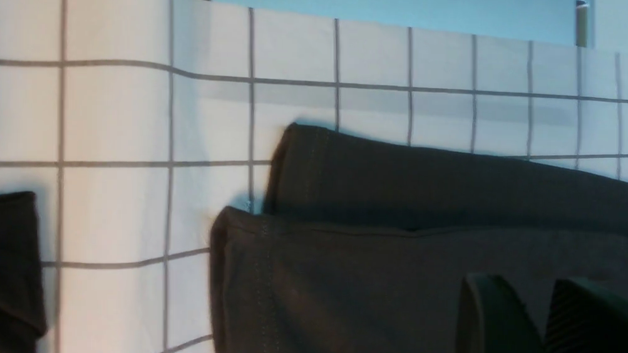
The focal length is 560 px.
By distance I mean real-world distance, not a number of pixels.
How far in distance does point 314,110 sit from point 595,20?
23.3cm

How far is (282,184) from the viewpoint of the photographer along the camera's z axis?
264 mm

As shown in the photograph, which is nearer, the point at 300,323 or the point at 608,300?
the point at 608,300

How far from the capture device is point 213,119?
0.25 m

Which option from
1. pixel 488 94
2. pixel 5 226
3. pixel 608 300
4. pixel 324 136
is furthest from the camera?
pixel 488 94

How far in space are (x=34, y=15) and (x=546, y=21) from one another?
29.6 cm

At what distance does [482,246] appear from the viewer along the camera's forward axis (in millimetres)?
323

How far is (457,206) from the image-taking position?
0.32 metres

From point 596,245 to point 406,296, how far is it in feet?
0.52

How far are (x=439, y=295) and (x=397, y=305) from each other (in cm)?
2.8

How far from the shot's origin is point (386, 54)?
0.30 m

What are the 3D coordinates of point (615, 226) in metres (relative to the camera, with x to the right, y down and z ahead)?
(0.210, 0.035, 0.394)

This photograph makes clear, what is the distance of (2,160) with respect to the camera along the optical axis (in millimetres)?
209

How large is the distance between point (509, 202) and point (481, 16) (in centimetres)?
11.2

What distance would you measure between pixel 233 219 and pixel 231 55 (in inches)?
2.94

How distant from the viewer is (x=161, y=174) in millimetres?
238

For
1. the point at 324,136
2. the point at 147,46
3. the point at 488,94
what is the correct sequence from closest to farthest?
the point at 147,46 < the point at 324,136 < the point at 488,94

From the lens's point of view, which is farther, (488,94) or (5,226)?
(488,94)

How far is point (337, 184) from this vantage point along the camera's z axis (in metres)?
0.28

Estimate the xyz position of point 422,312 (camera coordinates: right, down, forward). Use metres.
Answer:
(0.058, 0.072, 0.300)

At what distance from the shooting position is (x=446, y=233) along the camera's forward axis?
0.31 meters

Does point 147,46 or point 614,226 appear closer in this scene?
point 147,46

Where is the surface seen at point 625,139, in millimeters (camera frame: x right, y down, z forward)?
(225, -26, 407)
